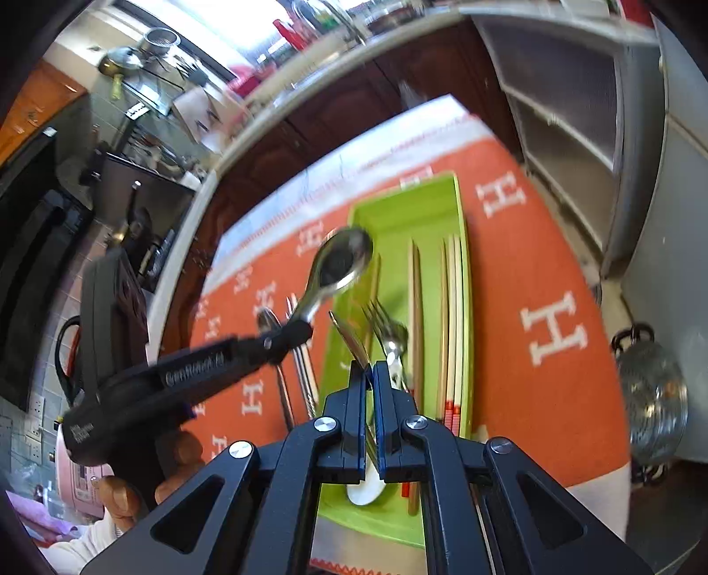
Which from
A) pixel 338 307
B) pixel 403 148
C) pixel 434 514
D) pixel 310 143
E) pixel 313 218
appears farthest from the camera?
pixel 310 143

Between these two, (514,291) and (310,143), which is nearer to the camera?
(514,291)

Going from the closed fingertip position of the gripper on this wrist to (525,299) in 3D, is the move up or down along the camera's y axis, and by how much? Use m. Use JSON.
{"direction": "up", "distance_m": 0.040}

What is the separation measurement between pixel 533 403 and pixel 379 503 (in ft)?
0.48

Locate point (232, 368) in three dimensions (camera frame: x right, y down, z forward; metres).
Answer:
(-0.076, 0.037, 0.138)

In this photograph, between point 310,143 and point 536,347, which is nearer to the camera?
point 536,347

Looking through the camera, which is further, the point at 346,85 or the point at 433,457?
the point at 346,85

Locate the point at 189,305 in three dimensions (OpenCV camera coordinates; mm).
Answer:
(-487, 5, 637)

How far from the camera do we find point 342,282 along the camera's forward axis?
0.20m

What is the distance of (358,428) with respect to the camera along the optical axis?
0.265ft

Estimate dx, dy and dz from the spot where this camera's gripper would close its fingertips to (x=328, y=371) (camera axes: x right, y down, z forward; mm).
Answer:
(-32, 18, 84)

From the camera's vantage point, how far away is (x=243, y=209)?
95.4 centimetres

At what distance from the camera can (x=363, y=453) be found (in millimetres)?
72

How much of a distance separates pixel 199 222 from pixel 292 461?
35.68 inches

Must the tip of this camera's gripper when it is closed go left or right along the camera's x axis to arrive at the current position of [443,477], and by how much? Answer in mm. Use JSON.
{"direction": "right", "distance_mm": 19}

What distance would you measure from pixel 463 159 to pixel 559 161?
63.9cm

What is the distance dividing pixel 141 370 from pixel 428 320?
21.6 centimetres

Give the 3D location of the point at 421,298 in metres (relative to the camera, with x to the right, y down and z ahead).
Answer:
(0.050, -0.005, 0.243)

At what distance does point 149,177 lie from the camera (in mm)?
666

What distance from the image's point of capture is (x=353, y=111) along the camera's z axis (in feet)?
2.50

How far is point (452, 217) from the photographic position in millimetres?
260

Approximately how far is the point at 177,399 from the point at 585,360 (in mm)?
262

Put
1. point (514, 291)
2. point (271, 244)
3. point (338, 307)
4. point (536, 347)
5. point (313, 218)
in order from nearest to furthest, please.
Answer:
point (536, 347) → point (514, 291) → point (338, 307) → point (313, 218) → point (271, 244)

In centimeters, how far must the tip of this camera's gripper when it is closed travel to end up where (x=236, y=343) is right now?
8.0

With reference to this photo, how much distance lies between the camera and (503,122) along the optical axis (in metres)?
0.79

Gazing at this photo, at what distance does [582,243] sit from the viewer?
699 millimetres

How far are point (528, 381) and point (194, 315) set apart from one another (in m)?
0.76
